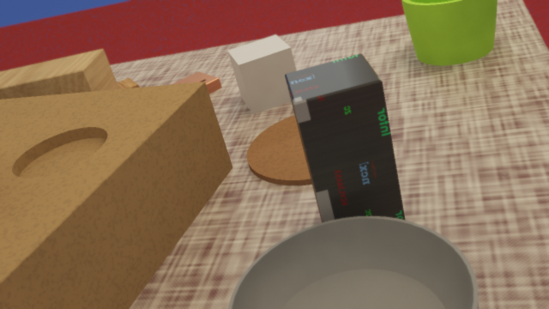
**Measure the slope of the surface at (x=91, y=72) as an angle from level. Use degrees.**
90

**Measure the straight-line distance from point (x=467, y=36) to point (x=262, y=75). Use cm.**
15.3

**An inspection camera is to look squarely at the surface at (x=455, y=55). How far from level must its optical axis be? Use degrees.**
8

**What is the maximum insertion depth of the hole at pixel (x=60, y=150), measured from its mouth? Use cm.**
0.7

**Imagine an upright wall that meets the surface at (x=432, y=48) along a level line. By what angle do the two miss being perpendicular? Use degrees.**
82

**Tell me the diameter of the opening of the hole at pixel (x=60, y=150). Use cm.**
5.3

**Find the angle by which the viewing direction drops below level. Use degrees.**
28

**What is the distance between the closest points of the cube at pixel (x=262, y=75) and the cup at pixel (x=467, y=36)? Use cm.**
9.3

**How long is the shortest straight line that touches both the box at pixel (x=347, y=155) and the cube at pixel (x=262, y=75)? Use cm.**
15.8

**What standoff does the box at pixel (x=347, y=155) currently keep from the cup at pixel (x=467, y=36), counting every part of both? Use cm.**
16.8

